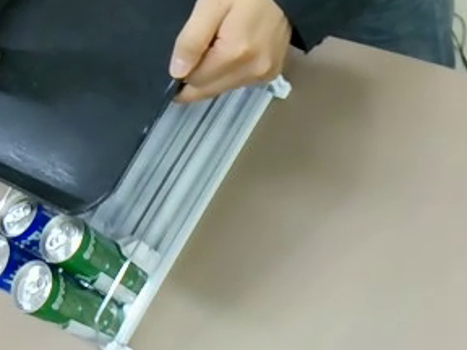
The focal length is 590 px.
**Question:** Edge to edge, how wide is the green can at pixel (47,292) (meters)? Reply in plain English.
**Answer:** Around 0.047 meters across.

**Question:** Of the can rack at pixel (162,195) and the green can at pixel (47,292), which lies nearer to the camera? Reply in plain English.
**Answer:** The green can is closer to the camera.

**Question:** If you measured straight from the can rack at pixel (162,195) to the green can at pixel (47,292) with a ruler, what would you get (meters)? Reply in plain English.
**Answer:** Around 0.212 meters, point to point.

